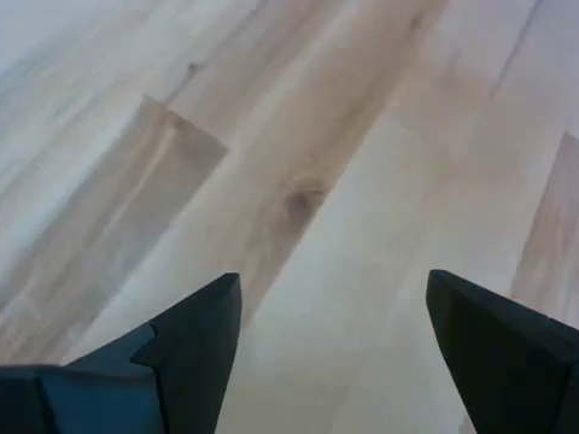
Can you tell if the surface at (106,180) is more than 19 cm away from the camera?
no
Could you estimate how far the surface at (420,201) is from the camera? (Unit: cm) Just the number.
17.8
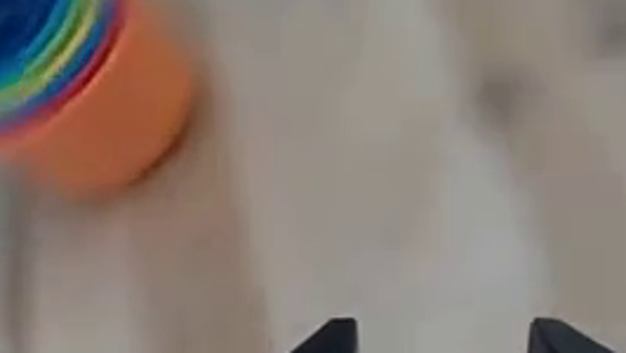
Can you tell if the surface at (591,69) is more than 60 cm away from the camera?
no
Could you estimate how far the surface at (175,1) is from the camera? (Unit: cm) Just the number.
34.9
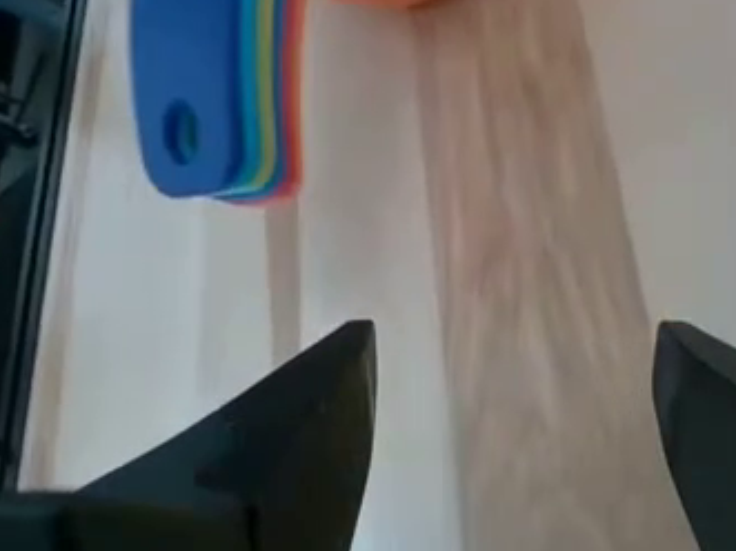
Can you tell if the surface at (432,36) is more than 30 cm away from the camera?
no
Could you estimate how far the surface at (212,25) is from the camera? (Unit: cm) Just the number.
12.8
